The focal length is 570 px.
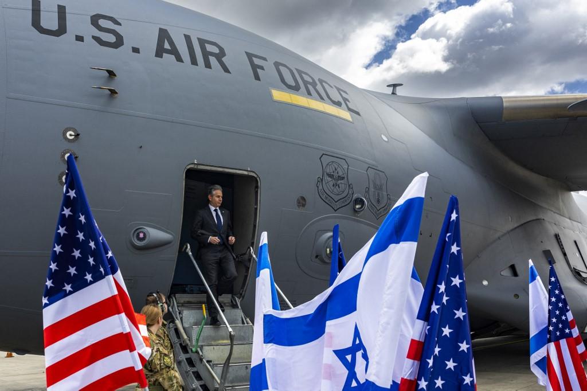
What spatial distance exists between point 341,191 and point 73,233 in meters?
4.02

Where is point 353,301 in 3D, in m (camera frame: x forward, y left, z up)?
(2.85, -0.30, -0.53)

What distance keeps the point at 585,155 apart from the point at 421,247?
523cm

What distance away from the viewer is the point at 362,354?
2.75m

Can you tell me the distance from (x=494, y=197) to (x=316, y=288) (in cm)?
497

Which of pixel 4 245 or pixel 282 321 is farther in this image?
pixel 4 245

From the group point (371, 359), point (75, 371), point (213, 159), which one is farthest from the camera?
point (213, 159)

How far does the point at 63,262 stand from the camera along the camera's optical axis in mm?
3109

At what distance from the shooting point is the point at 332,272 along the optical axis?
4.11 meters

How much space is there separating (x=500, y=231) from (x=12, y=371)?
29.8 feet

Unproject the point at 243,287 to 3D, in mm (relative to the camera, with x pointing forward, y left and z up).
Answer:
(6066, 534, -980)

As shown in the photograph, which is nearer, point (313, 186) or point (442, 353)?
point (442, 353)

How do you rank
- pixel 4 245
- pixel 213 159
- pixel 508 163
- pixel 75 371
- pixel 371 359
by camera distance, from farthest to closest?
1. pixel 508 163
2. pixel 213 159
3. pixel 4 245
4. pixel 75 371
5. pixel 371 359

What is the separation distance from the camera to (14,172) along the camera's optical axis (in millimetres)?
4586

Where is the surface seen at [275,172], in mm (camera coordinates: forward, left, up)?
(6066, 192, 241)

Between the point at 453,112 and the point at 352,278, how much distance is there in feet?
27.1

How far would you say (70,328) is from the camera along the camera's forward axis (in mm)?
3068

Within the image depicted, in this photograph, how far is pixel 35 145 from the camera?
4684mm

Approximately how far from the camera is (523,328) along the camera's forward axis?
934 cm

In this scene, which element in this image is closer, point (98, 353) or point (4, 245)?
point (98, 353)

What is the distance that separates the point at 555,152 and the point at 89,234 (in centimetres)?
1016

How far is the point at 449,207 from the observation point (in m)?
2.85

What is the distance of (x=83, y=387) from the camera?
3051mm
